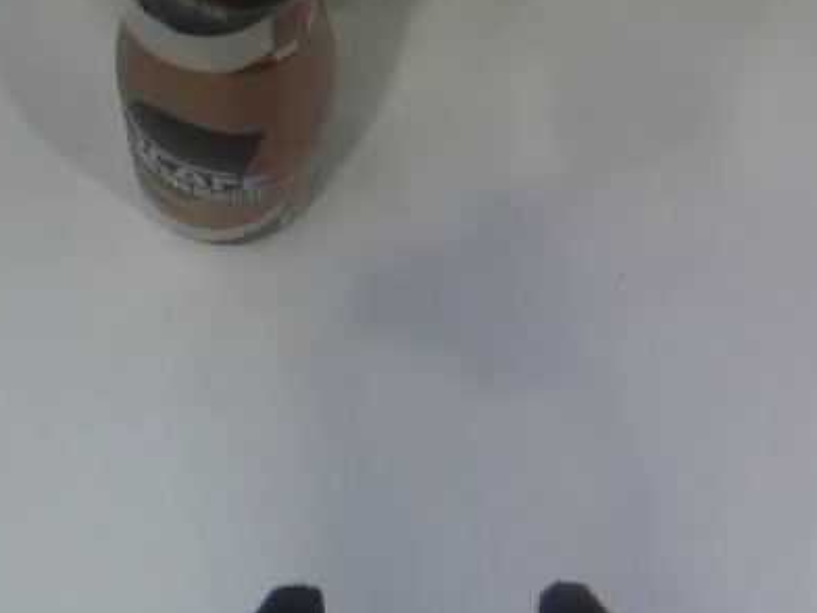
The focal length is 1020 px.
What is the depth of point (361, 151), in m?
0.354
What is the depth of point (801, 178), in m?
0.383
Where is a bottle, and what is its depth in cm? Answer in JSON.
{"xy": [228, 46], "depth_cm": 22.9}
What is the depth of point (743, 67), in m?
0.387
